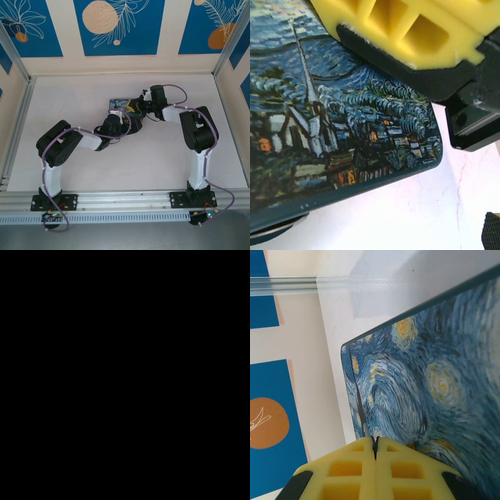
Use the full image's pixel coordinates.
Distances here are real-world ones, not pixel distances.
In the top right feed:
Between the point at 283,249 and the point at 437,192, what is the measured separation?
18.1 centimetres

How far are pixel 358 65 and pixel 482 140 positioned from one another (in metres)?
0.056

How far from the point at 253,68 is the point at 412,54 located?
3.9 centimetres

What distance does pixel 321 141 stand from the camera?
0.191 feet

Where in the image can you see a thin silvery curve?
(268,230)

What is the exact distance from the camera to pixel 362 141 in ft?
0.228

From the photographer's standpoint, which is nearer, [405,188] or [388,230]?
[388,230]

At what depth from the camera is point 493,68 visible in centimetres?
6.2

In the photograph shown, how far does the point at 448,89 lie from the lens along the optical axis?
0.233 ft

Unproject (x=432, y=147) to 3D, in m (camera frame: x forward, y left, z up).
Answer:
(0.099, -0.022, -0.009)

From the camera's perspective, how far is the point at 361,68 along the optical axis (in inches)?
3.06

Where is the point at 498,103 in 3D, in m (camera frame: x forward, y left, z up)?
(0.071, -0.033, 0.006)

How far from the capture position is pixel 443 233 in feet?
0.803

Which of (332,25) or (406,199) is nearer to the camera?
(332,25)

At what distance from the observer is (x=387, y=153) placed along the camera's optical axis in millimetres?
77

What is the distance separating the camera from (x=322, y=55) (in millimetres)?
66

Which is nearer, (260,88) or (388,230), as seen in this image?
(260,88)
